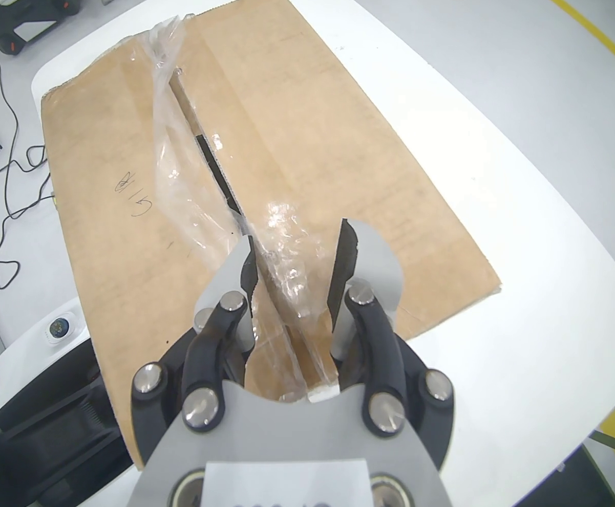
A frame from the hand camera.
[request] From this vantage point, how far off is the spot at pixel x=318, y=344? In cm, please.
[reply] Approximately 14.2 centimetres.
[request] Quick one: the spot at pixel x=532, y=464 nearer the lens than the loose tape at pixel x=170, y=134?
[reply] no
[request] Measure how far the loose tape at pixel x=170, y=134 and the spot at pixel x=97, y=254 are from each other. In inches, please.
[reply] roughly 3.8 inches
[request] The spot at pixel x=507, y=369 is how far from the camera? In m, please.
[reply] Somewhere near 0.282 metres.
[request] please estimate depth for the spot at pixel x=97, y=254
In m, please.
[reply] It's roughly 0.157 metres from the lens.
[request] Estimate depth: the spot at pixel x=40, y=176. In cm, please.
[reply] Maybe 99.4 centimetres.
